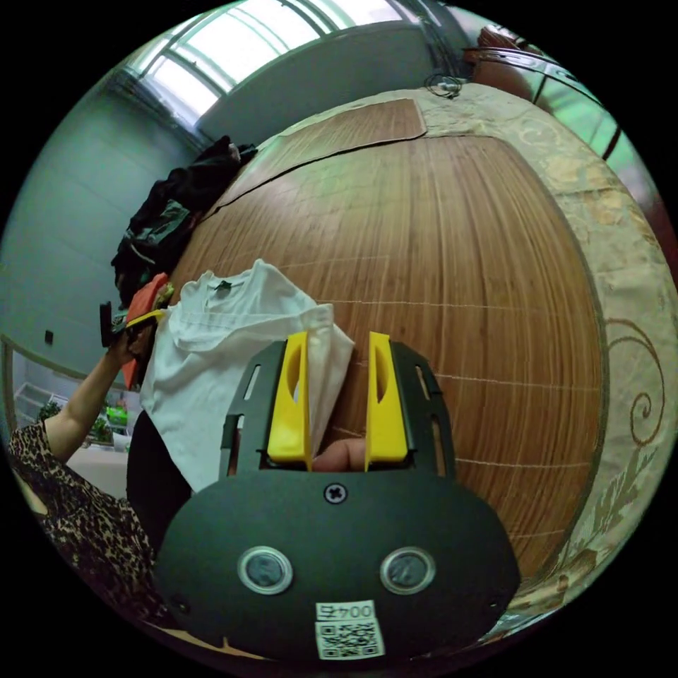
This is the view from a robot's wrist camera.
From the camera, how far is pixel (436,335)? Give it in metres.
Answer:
I'd estimate 0.168 m.
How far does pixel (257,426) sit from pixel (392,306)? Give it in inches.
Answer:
Estimated: 6.7 in.
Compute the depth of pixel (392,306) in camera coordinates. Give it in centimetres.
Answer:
Maybe 19.6 cm.
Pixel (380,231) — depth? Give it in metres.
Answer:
0.232 m or so.
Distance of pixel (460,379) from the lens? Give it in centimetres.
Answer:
About 14.8 cm from the camera.
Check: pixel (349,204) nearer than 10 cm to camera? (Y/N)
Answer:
N
